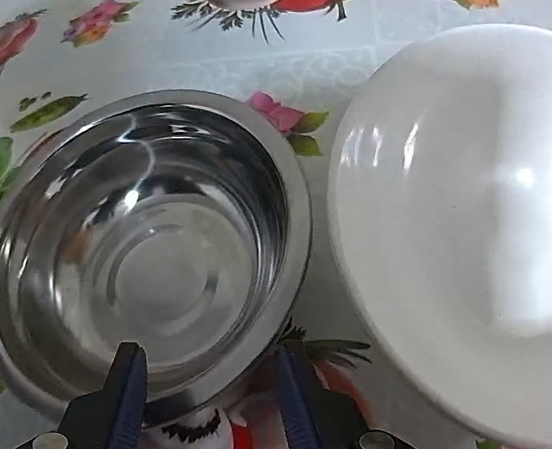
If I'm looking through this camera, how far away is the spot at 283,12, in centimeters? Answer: 24.6 cm.
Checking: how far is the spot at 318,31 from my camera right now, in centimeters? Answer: 23.2 cm.
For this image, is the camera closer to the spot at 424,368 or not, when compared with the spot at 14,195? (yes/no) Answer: Yes.
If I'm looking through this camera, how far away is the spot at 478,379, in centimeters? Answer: 8.2 cm.
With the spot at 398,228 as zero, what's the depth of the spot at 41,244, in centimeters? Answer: 6.3 cm.
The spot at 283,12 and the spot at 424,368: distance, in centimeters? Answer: 22.2 cm.
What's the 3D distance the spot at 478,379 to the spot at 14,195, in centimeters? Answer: 16.9 cm.
